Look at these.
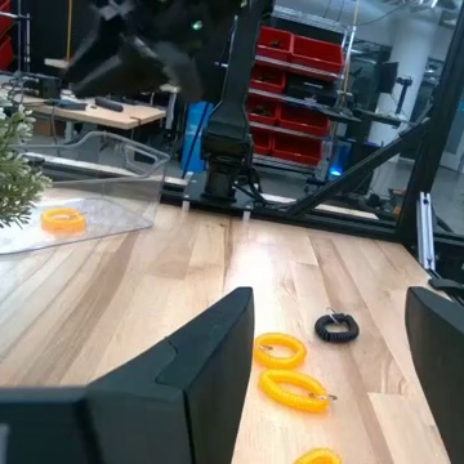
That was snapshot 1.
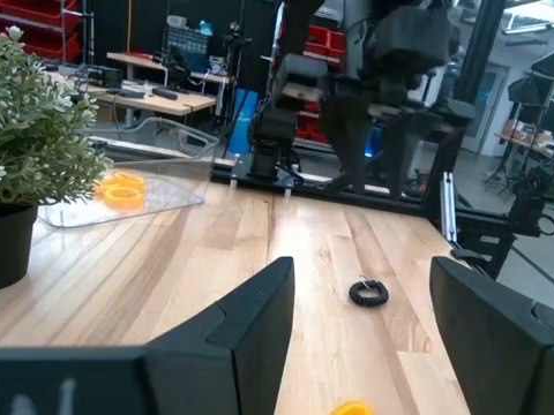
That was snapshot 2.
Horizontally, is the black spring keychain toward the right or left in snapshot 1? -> right
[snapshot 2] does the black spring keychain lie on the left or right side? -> right
